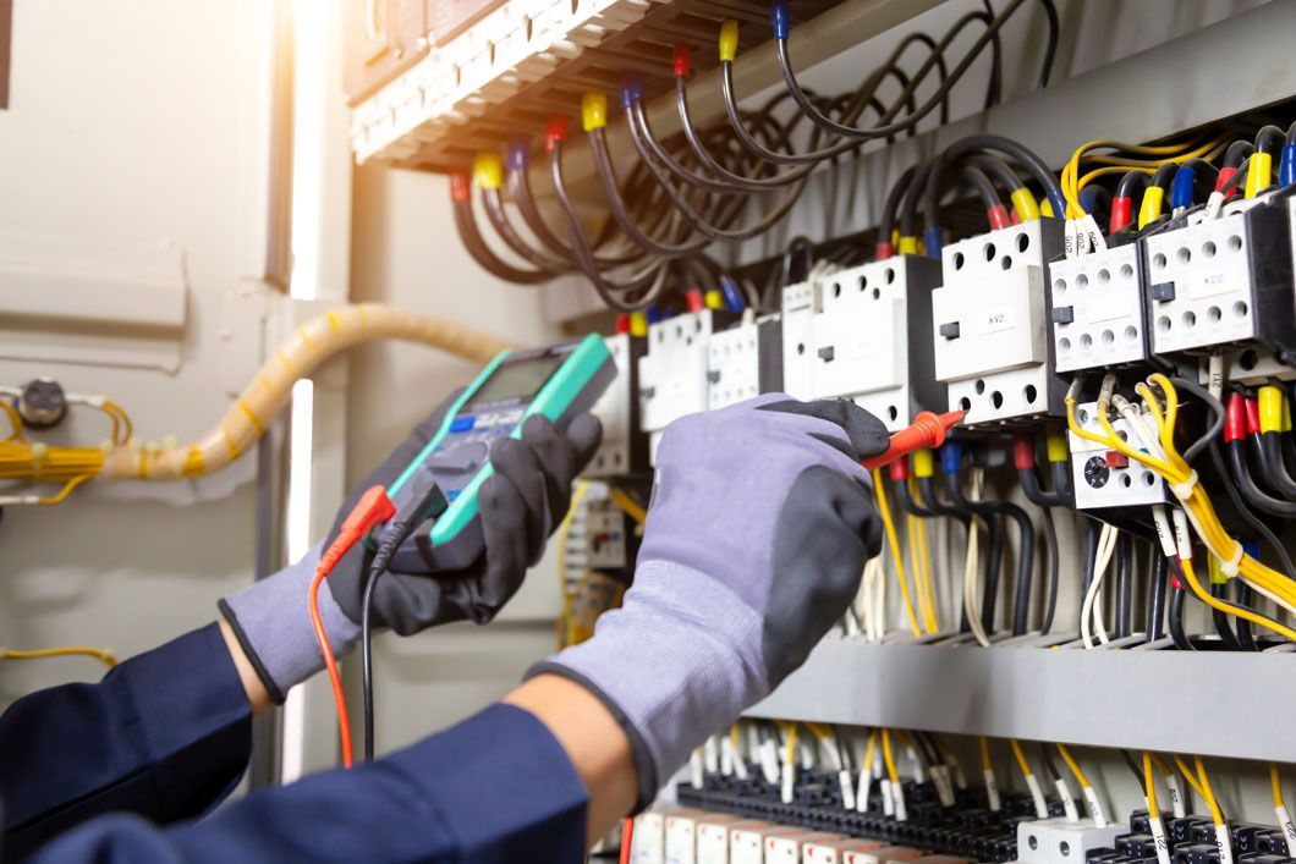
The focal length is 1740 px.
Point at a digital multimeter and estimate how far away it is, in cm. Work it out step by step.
Location: (481, 428)
Edge pixels: (393, 567), (592, 335)
Apparent size = √((592 − 393)² + (567 − 335)²) = 306 px
Physical size ≈ 17.4 cm
Distance from the camera = focal length × physical size ÷ apparent size = 1740 × 17.4 ÷ 306 = 98.9 cm
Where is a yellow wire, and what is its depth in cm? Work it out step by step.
Location: (894, 549)
Edge pixels: (876, 471), (916, 634)
Apparent size = √((916 − 876)² + (634 − 471)²) = 168 px
Physical size ≈ 9.8 cm
Distance from the camera = focal length × physical size ÷ apparent size = 1740 × 9.8 ÷ 168 = 101.5 cm
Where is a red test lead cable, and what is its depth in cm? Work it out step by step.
Location: (328, 561)
Edge pixels: (344, 765), (369, 489)
Apparent size = √((369 − 344)² + (765 − 489)²) = 277 px
Physical size ≈ 14.1 cm
Distance from the camera = focal length × physical size ÷ apparent size = 1740 × 14.1 ÷ 277 = 88.6 cm
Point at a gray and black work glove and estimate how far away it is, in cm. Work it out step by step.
Location: (731, 568)
Edge pixels: (642, 802), (836, 402)
Apparent size = √((836 − 642)² + (802 − 402)²) = 445 px
Physical size ≈ 17.7 cm
Distance from the camera = focal length × physical size ÷ apparent size = 1740 × 17.7 ÷ 445 = 69.2 cm
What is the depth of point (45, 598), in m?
1.072
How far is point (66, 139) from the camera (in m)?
1.098
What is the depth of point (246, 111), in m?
1.173
